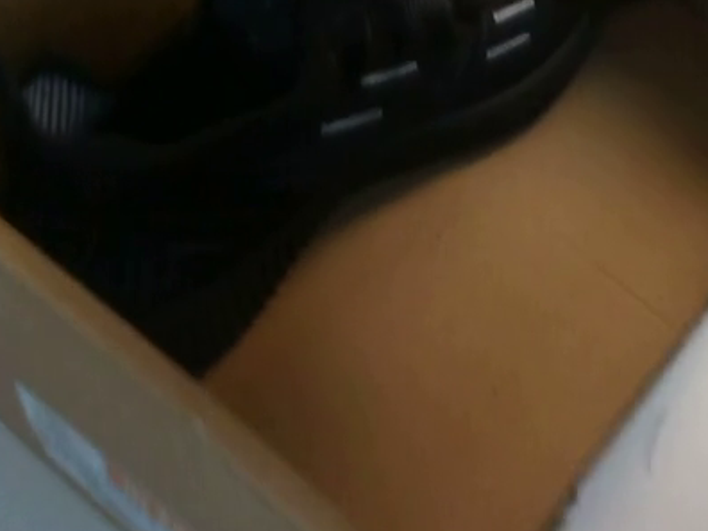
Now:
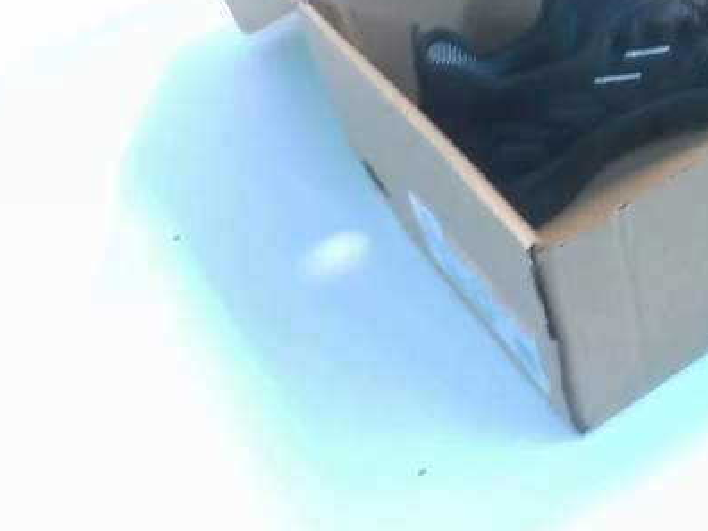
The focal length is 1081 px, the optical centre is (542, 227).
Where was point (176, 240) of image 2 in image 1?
out of view
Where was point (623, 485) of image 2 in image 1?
out of view
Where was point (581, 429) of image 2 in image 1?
out of view
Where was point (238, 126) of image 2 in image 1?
out of view
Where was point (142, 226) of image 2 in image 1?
out of view
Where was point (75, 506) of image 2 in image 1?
out of view
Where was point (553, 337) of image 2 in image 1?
out of view
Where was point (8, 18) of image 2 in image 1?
out of view
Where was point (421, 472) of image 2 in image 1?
out of view
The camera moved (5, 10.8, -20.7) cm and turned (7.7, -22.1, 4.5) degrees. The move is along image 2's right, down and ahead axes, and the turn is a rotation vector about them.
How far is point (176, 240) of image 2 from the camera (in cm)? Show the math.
In image 1: out of view, so can't triangulate
Estimated depth ≈ 59.4 cm
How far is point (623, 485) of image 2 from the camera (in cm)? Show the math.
In image 1: out of view, so can't triangulate
Estimated depth ≈ 45.6 cm
